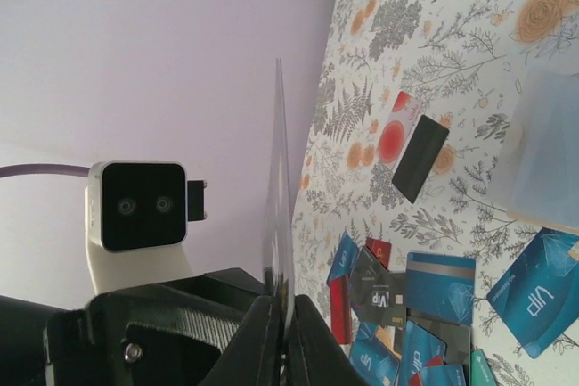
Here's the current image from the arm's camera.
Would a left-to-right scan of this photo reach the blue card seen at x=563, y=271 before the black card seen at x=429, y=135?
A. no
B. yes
A
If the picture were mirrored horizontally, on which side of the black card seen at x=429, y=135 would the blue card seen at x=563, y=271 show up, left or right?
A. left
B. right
A
